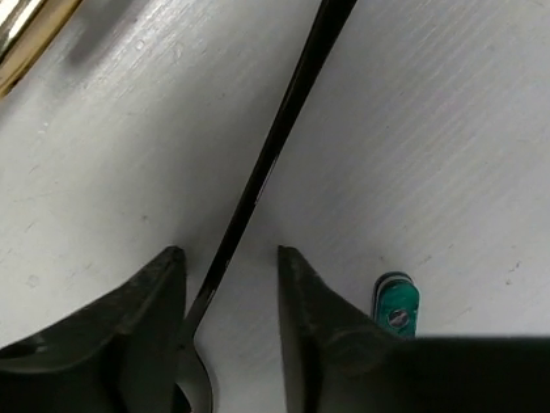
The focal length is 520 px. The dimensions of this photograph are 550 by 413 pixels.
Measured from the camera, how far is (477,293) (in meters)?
0.161

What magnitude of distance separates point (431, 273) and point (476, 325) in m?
0.026

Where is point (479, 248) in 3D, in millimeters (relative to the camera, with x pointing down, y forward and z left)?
(12, 154, -60)

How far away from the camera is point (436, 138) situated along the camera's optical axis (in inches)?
5.48

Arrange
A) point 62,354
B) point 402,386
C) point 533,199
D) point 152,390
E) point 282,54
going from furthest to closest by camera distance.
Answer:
point 533,199, point 282,54, point 152,390, point 62,354, point 402,386

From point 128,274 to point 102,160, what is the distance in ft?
0.119

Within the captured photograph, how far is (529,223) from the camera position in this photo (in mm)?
152

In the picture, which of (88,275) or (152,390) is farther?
(88,275)

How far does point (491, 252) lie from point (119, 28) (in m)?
0.121

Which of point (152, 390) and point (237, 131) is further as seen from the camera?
point (237, 131)

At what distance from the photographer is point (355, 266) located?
155 millimetres

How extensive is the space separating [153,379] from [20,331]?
3.32 inches

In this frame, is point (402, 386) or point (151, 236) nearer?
point (402, 386)

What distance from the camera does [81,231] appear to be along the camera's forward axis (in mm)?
144

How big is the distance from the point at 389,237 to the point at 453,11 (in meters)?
0.063

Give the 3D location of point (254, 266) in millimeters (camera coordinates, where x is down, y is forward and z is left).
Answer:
(18, 153, 6)

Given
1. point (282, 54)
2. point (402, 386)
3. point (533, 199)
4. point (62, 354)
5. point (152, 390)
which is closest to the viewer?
point (402, 386)

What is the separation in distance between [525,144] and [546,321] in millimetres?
62

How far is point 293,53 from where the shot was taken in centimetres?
12.7

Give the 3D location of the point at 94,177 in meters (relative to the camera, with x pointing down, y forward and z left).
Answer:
(-0.008, 0.138, 0.049)

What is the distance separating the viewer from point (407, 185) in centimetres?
14.5

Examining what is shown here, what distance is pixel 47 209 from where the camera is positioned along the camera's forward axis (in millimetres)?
141

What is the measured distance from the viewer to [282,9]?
0.123 m
